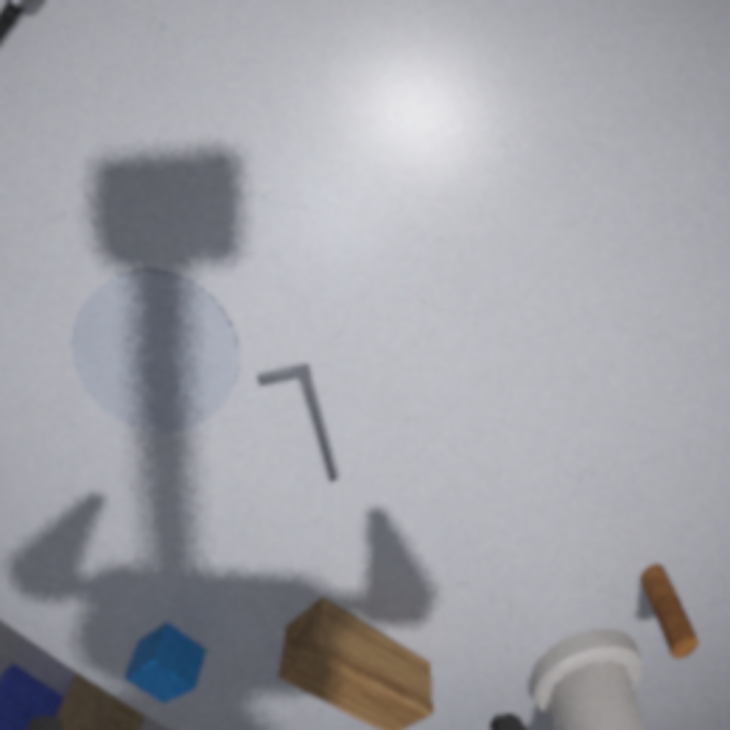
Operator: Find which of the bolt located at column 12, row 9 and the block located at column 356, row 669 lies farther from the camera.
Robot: The block is deeper.
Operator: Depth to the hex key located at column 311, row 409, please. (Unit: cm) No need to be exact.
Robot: The hex key located at column 311, row 409 sits about 29 cm away.
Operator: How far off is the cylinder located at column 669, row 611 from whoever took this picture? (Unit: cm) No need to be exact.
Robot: The depth is 30 cm.
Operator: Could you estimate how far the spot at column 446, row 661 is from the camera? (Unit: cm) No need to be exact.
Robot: I'd estimate 37 cm.
